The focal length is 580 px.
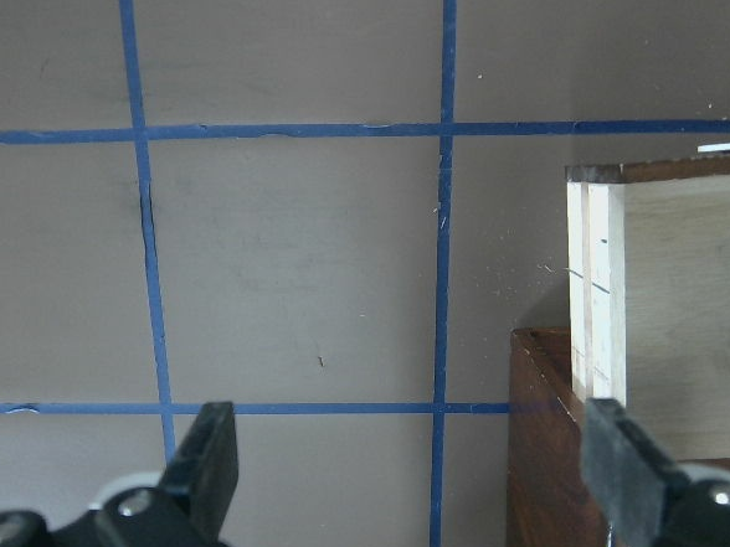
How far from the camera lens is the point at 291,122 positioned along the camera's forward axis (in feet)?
1.458

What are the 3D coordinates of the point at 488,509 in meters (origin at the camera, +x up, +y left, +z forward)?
(-0.213, -0.112, 0.527)

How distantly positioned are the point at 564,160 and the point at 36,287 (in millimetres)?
439

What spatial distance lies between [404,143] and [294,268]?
0.436ft

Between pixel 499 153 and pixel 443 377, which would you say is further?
pixel 443 377

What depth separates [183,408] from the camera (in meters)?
0.505

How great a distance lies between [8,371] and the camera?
1.638ft

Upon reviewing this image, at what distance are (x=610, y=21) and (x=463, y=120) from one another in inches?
5.01

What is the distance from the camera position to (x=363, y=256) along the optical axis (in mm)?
470

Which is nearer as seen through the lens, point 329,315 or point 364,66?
point 364,66

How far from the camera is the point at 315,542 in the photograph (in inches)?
21.18

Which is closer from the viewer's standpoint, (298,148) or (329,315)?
(298,148)

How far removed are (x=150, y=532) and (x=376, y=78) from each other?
39.5cm

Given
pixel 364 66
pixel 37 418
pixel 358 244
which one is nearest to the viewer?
pixel 364 66

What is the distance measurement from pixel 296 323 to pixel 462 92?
8.93 inches

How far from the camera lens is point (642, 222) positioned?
1.103ft

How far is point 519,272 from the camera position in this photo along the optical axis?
1.546 ft

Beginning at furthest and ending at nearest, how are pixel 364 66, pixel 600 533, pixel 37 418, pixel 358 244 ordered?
pixel 37 418, pixel 358 244, pixel 364 66, pixel 600 533

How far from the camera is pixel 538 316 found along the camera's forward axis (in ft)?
1.575

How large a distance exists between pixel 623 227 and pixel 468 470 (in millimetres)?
305

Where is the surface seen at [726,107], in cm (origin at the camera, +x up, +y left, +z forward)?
(12.7, -27.6, 43.7)

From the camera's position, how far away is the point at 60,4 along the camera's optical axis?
42.6 cm

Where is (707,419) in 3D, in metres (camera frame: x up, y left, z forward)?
(-0.091, -0.211, 0.358)
